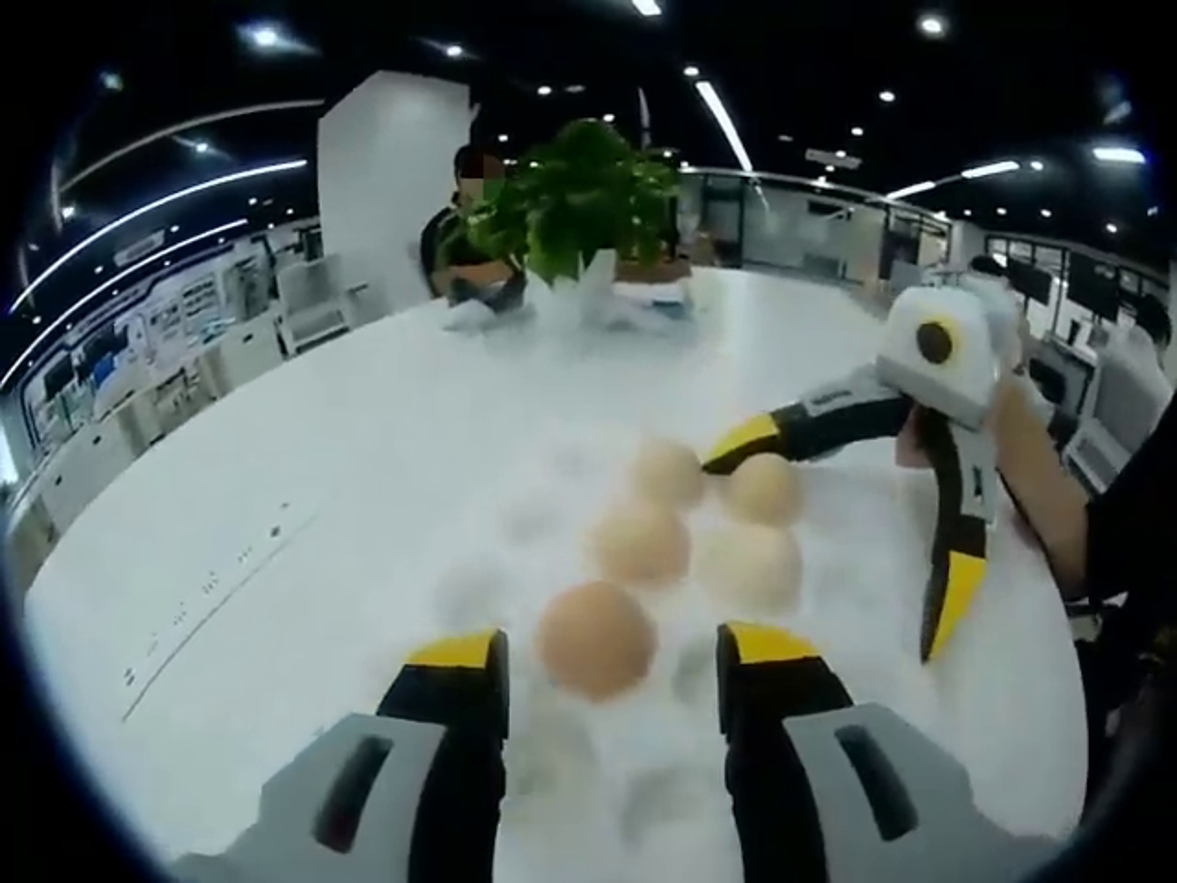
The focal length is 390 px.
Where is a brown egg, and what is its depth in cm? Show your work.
Pixel: (639, 543)
Endpoints: (591, 544), (688, 544)
Apparent size = 688 - 591 = 97 px
Physical size ~ 4.4 cm
Depth = focal length * physical size / apparent size = 390 * 4.4 / 97 = 17.7 cm
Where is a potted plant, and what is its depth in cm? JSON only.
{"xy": [582, 203], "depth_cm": 42.6}
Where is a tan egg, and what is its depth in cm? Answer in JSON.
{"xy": [594, 635], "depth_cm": 12.1}
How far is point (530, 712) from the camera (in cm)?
10.8
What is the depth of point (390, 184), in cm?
225.7
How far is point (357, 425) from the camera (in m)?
0.351
